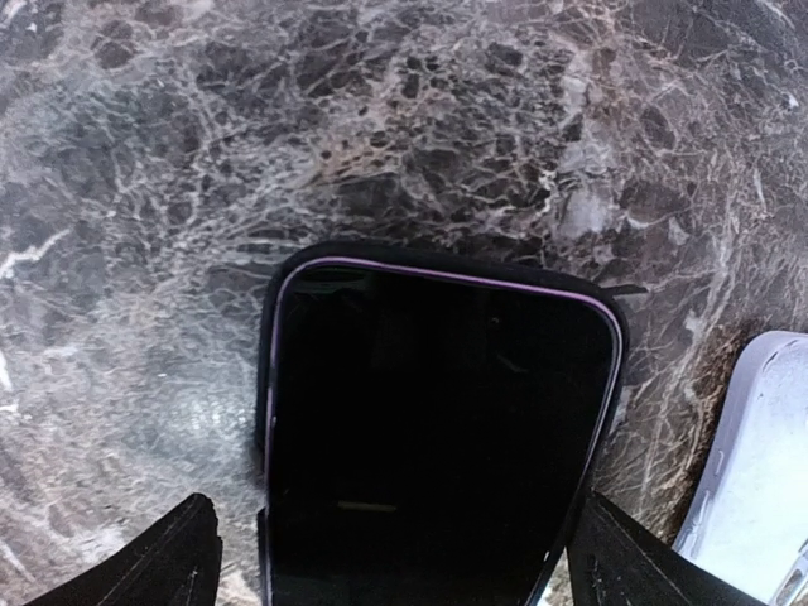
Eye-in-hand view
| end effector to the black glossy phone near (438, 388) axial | 1 cm |
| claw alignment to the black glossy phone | 1 cm right, 3 cm up |
